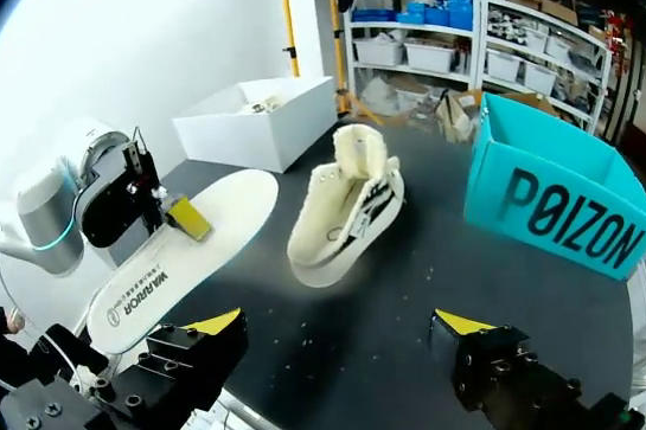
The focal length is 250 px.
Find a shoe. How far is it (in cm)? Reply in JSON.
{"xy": [356, 206], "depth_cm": 30.4}
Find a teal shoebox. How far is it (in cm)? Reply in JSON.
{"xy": [550, 188], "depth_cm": 25.8}
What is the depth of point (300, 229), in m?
0.33
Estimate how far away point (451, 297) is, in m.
0.30
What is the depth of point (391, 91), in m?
2.20
